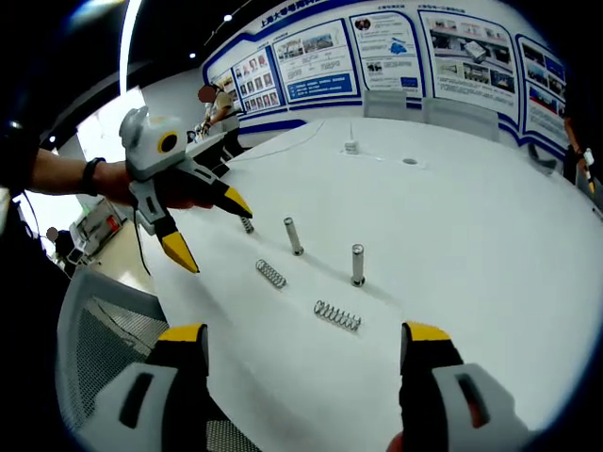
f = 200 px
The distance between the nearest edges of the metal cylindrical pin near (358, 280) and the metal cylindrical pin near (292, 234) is 3.3 in.
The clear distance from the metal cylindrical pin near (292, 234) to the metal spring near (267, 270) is 1.4 in.
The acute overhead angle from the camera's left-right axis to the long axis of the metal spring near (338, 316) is 36 deg.
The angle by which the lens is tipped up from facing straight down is 52 deg.
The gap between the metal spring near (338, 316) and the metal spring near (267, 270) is 2.1 in.
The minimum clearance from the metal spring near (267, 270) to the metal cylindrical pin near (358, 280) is 3.2 in.
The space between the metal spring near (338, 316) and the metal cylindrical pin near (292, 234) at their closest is 3.4 in.
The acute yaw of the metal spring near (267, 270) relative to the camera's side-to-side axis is 48 deg.
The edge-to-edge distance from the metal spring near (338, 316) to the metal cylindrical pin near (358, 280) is 1.4 in.
